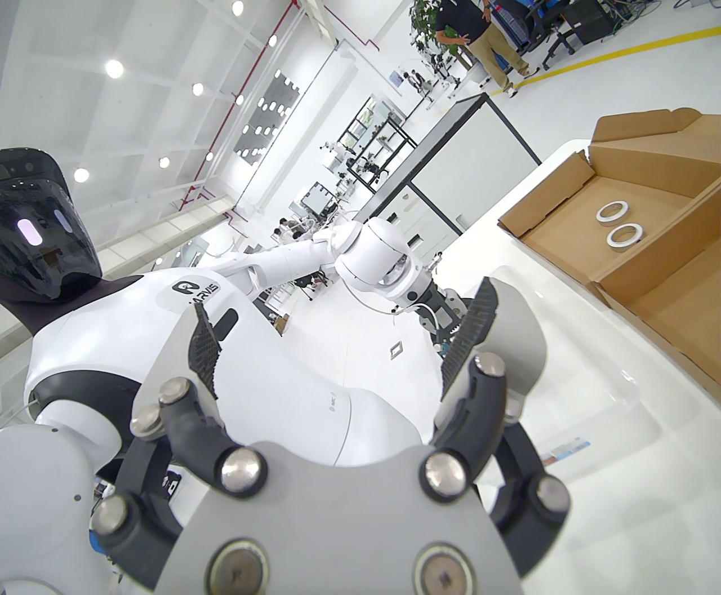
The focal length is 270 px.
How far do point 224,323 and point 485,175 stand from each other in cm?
101.5

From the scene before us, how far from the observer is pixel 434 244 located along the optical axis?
1101 mm

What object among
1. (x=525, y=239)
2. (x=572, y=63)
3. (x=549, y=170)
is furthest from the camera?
(x=572, y=63)

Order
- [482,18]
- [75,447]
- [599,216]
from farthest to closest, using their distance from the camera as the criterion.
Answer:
1. [482,18]
2. [599,216]
3. [75,447]

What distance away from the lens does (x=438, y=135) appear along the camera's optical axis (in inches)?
37.81

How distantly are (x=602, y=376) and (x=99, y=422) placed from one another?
1.991 ft

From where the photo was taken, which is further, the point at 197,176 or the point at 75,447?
the point at 197,176

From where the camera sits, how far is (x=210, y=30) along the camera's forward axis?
148.13 inches

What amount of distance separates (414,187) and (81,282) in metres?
0.953

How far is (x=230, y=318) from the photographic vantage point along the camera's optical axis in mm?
417

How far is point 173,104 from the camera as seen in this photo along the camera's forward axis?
13.561 feet

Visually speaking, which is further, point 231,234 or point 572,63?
point 231,234

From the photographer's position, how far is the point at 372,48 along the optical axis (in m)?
4.807

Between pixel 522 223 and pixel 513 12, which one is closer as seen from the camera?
pixel 522 223

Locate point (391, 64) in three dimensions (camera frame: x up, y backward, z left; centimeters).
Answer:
(423.6, -482.6, -91.5)

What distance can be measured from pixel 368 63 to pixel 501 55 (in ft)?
8.587

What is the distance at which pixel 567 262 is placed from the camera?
1.539ft

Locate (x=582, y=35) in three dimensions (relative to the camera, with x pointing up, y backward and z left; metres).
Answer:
(2.663, -2.405, -2.513)

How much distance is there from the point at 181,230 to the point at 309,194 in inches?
100.31

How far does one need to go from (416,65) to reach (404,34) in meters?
0.522

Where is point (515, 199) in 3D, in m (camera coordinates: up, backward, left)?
(0.255, -0.725, -0.479)

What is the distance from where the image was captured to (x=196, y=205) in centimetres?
569.4

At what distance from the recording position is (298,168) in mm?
5683
